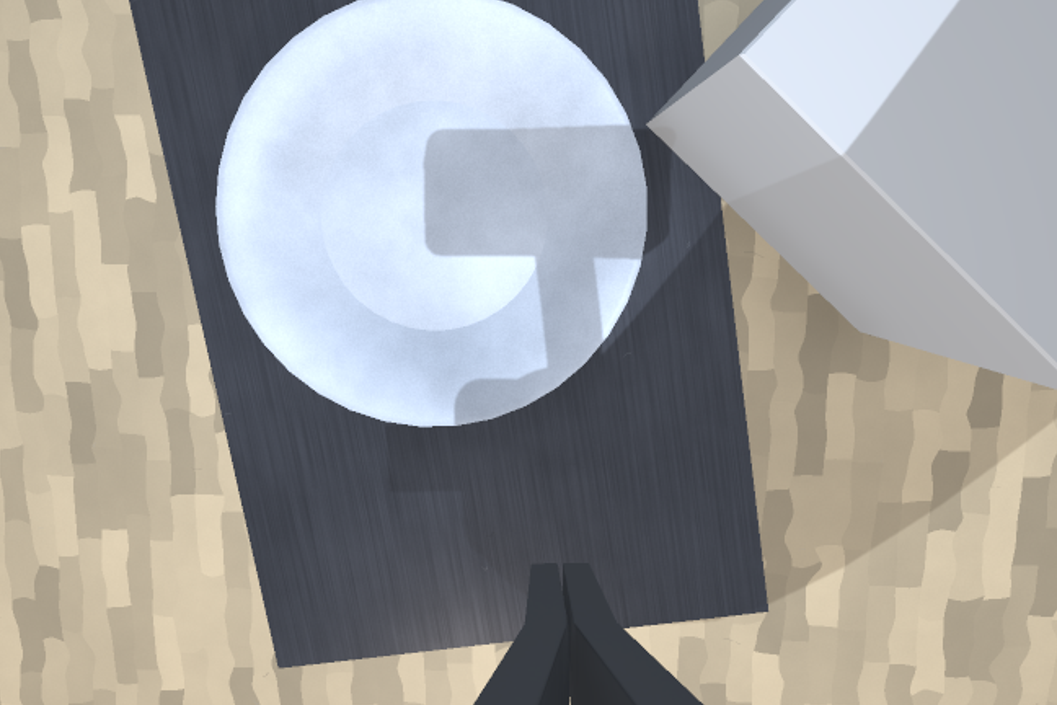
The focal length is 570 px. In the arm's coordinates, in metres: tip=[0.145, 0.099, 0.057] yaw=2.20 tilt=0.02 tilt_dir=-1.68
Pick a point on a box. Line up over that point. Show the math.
Box: at (906, 126)
Going straight down, the gripper lands at: (531, 398)
Error right in the picture ≈ 0.091 m
Error up in the picture ≈ 0.096 m
Picture right, in the arm's axes = (cos(yaw), sin(yaw)) = (cos(2.20), sin(2.20)) = (-0.589, 0.808)
Picture up, in the arm's axes = (-sin(yaw), cos(yaw)) = (-0.808, -0.589)
Move = error right × picture right + error up × picture up = 0.091 × (-0.589, 0.808) + 0.096 × (-0.808, -0.589) = (-0.131, 0.017) m
Target = tip + move = (0.145, 0.099) + (-0.131, 0.017) = (0.014, 0.116) m
Length of the move = √((-0.131)² + 0.017²) = 0.132 m
Lined up already (within 0.02 m)? 0.132 ≥ 0.02, so no
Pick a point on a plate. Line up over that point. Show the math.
Plate: at (431, 208)
Going straight down, the gripper lands at: (531, 398)
Error right in the picture ≈ -0.040 m
Error up in the picture ≈ 0.085 m
Picture right, in the arm's axes = (cos(yaw), sin(yaw)) = (cos(2.20), sin(2.20)) = (-0.589, 0.808)
Picture up, in the arm's axes = (-sin(yaw), cos(yaw)) = (-0.808, -0.589)
Move = error right × picture right + error up × picture up = -0.040 × (-0.589, 0.808) + 0.085 × (-0.808, -0.589) = (-0.045, -0.082) m
Target = tip + move = (0.145, 0.099) + (-0.045, -0.082) = (0.100, 0.017) m
Length of the move = √((-0.045)² + (-0.082)²) = 0.094 m
Lined up already (within 0.02 m)? 0.094 ≥ 0.02, so no
